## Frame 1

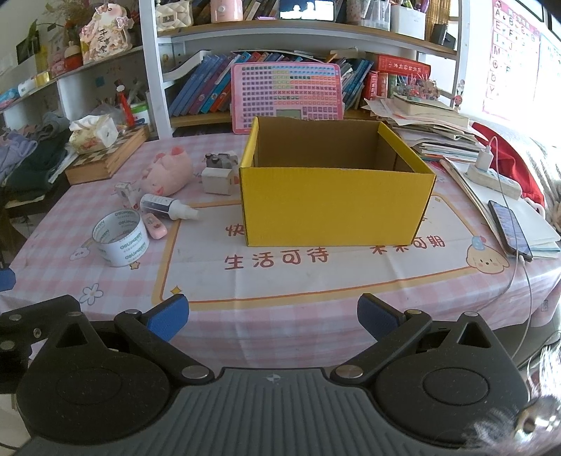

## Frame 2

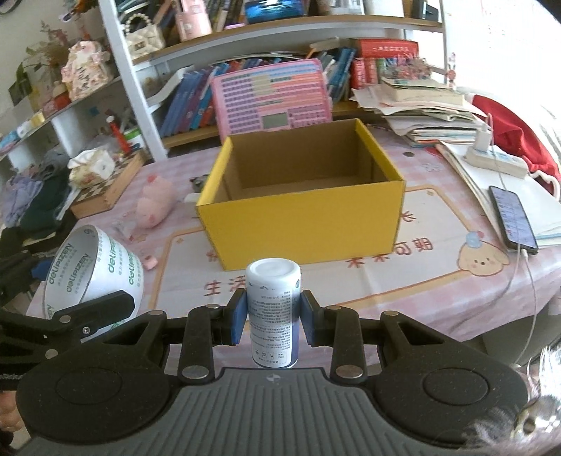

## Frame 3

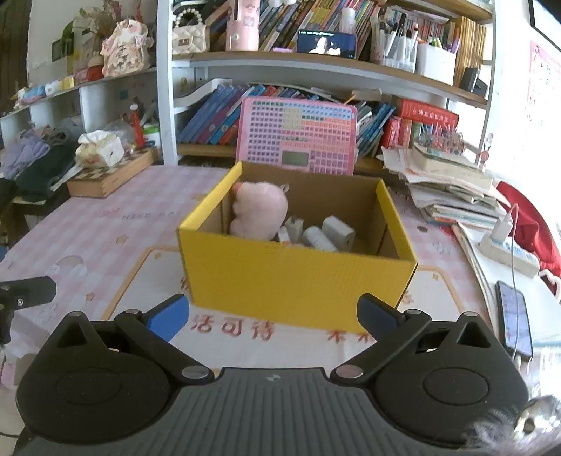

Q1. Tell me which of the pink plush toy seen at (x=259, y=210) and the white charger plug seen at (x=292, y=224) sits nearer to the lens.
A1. The pink plush toy.

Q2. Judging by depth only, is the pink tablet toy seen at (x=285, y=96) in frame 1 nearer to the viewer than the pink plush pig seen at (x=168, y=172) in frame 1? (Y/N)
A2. N.

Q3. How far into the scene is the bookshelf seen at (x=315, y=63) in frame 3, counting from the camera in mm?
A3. 597 millimetres.

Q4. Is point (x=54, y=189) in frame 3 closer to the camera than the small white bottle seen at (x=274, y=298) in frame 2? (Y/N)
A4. N.

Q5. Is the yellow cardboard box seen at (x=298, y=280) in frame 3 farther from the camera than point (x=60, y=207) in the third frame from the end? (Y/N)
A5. N.

